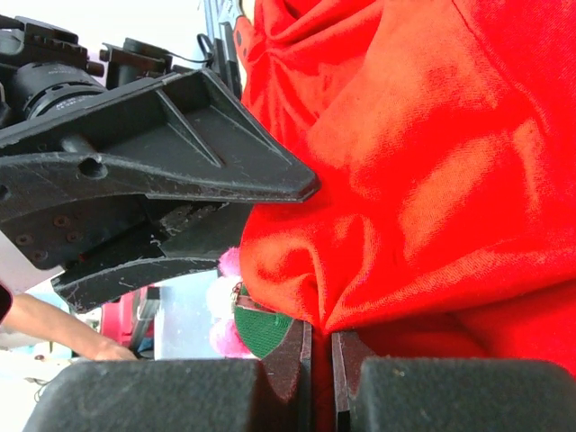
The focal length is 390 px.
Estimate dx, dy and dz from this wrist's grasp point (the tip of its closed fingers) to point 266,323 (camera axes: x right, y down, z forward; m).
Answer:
(-0.021, 0.003, 0.003)

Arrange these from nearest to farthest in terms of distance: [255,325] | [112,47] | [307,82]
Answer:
[255,325]
[307,82]
[112,47]

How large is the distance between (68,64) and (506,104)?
26.2cm

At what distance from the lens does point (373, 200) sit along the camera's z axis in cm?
15.4

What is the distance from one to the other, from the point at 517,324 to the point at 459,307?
0.02 meters

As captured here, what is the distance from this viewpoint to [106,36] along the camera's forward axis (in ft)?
2.52

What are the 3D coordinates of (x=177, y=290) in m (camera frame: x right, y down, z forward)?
(-0.192, 0.131, 0.708)

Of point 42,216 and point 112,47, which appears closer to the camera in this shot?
point 42,216

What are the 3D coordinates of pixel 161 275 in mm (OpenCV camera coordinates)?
(-59, 28, 190)

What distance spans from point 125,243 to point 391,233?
0.13 m

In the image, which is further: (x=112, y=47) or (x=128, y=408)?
(x=112, y=47)

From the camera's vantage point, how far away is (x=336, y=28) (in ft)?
0.86

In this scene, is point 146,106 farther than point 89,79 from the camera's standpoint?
No

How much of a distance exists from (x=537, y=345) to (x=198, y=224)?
0.15 m

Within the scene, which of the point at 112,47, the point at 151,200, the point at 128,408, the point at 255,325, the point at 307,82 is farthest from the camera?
the point at 112,47

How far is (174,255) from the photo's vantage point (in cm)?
18.1

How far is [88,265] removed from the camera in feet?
0.62

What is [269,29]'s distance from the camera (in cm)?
33.9

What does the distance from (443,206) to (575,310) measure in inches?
2.11

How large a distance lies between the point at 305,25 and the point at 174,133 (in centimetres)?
17.1

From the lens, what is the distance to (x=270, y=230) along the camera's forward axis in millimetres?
154

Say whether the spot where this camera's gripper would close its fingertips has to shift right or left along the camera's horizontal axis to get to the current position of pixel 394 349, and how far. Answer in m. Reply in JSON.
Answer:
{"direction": "right", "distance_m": 0.023}

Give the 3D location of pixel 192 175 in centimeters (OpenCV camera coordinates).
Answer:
(-3.5, -1.5, 14.8)

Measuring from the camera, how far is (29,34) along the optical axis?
0.860 ft

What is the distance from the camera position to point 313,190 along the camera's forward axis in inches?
5.63

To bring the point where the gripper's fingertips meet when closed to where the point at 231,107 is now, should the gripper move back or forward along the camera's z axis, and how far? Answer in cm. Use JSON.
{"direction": "forward", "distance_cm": 2.4}

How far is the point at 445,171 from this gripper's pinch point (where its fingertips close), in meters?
0.07
